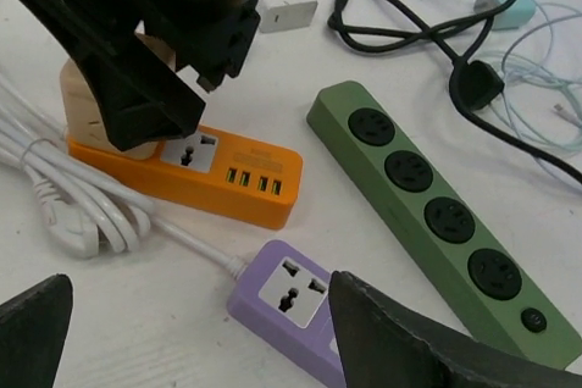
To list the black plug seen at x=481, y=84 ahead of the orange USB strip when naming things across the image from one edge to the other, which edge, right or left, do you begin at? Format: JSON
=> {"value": "right"}
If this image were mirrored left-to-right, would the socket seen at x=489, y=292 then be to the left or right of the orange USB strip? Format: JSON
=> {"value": "left"}
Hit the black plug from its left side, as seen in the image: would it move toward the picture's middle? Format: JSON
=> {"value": "no"}
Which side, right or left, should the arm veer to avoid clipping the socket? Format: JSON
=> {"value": "left"}
